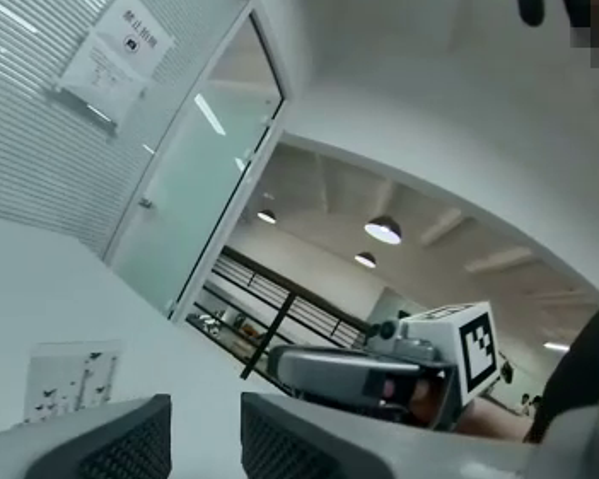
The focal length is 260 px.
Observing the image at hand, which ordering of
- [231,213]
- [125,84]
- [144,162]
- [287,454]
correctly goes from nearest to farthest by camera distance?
[287,454] → [125,84] → [144,162] → [231,213]

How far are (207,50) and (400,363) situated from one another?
5.060 feet

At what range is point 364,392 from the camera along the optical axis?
0.160 meters

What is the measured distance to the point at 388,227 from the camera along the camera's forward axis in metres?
3.516

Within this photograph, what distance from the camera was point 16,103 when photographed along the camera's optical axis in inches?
17.52

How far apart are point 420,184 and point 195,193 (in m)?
1.771

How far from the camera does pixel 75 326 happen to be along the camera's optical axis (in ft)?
1.080

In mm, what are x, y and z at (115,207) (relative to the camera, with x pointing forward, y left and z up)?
(987, 832, 175)

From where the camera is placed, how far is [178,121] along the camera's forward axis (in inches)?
45.94

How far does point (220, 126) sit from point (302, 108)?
0.928 m

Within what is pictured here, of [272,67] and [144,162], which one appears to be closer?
[144,162]

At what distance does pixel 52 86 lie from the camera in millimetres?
541

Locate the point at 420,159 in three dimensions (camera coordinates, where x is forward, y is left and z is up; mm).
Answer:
(2108, -985, 636)

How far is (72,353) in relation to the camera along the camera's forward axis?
149 mm

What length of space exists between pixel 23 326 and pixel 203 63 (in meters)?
1.423

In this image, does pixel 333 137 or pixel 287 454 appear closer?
pixel 287 454

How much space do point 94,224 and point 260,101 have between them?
66.12 inches

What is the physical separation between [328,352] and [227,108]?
1968 mm

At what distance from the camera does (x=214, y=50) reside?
3.913 ft

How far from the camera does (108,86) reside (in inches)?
29.05

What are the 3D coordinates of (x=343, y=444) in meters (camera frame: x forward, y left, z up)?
(0.066, -0.017, -0.060)

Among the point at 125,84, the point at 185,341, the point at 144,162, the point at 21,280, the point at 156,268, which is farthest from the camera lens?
the point at 156,268

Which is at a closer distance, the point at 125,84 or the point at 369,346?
the point at 369,346
